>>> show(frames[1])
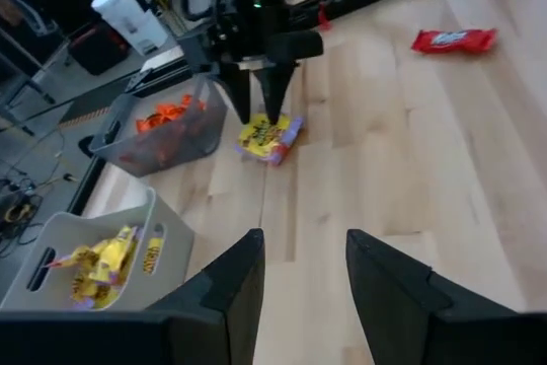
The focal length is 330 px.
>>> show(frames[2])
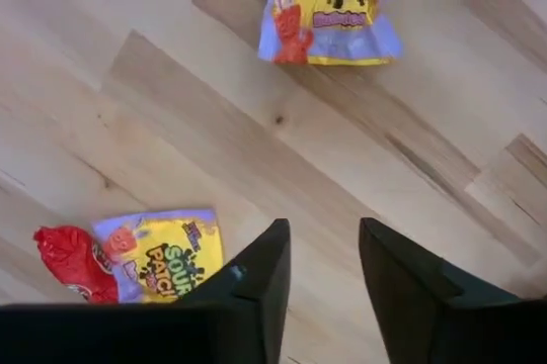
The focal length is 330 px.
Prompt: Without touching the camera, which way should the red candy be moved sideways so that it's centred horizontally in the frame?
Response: right

